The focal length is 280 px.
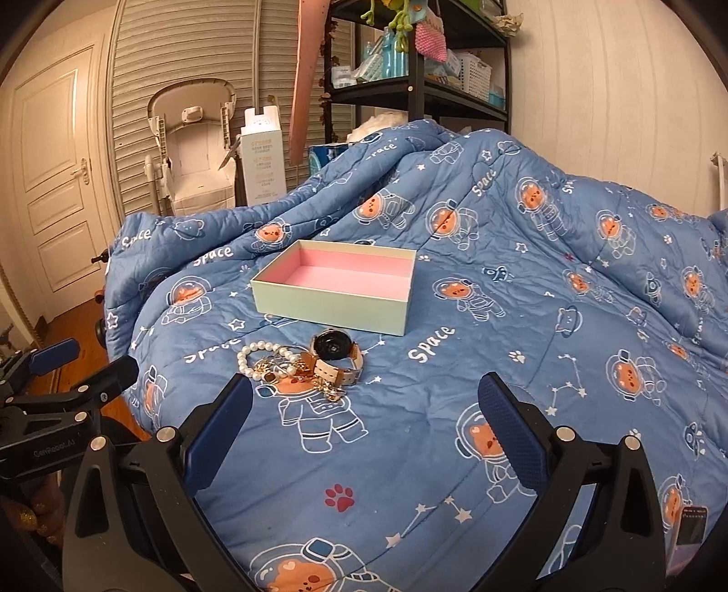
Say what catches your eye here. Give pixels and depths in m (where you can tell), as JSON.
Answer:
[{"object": "mint box", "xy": [334, 305], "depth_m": 0.325}, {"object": "blue space-print quilt", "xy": [523, 319], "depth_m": 0.342}, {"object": "pearl bracelet", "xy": [255, 358]}, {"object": "watch", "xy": [334, 349], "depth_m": 0.293}]

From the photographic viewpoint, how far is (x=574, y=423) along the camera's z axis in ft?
0.653

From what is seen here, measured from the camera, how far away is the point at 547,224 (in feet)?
1.508

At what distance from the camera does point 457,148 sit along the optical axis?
0.484m

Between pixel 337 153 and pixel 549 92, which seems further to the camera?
pixel 549 92

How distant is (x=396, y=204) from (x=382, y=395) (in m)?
0.362

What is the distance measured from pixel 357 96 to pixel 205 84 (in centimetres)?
86.6

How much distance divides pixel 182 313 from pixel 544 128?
5.106 ft

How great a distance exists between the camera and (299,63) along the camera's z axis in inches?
26.28

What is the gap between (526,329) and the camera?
32.5 centimetres

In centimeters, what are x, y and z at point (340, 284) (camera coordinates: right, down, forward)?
(-3.6, -1.4, 42.7)

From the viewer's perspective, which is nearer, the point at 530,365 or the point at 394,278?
the point at 530,365

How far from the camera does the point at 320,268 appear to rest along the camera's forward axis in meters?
0.472

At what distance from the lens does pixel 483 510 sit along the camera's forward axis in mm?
146

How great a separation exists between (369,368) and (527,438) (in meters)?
0.225

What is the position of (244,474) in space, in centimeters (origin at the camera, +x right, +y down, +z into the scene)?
(-9.1, 13.8, 16.7)

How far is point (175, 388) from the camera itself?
23.0 centimetres

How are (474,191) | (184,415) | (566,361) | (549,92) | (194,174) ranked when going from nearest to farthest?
(184,415)
(566,361)
(474,191)
(549,92)
(194,174)
